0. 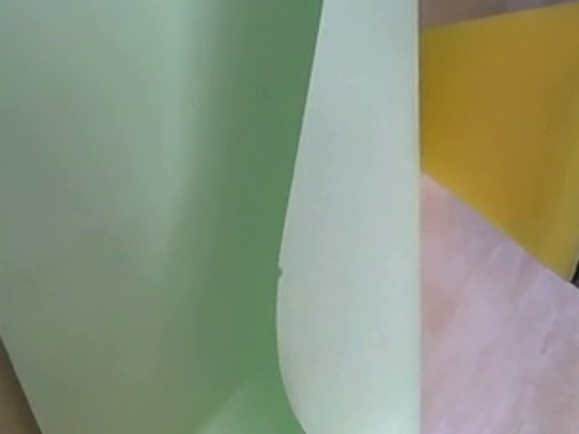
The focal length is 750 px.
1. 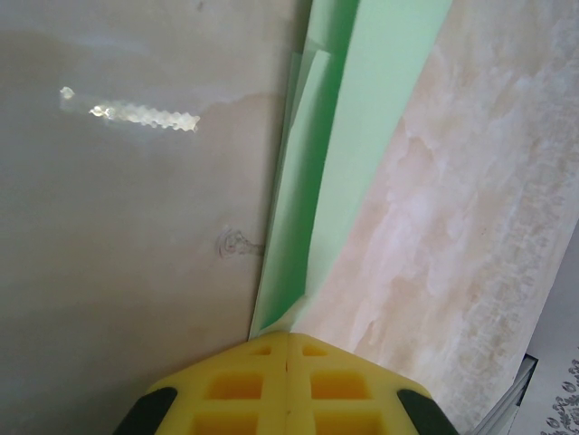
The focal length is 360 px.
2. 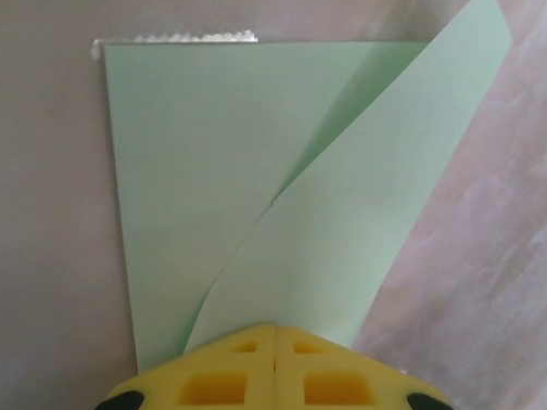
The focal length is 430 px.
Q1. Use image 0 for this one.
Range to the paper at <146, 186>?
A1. The paper at <146, 186> sits 87 mm from the camera.

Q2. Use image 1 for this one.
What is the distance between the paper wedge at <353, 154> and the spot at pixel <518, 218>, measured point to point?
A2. Between the paper wedge at <353, 154> and the spot at pixel <518, 218>, the distance is 183 mm.

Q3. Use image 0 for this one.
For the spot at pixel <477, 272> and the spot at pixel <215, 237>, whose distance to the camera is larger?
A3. For the spot at pixel <477, 272> versus the spot at pixel <215, 237>, the deeper object is the spot at pixel <477, 272>.

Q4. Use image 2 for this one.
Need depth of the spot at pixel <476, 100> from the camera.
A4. The distance from the camera to the spot at pixel <476, 100> comes out to 101 mm.

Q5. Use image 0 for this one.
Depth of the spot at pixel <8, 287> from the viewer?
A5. The spot at pixel <8, 287> appears at a camera distance of 80 mm.

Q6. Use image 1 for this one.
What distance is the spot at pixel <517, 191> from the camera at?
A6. The spot at pixel <517, 191> has a depth from the camera of 195 mm.

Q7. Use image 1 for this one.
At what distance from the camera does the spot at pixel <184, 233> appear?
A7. The estimated depth of the spot at pixel <184, 233> from the camera is 65 mm.

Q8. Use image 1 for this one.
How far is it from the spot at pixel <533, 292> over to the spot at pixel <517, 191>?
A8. Between the spot at pixel <533, 292> and the spot at pixel <517, 191>, the distance is 184 mm.

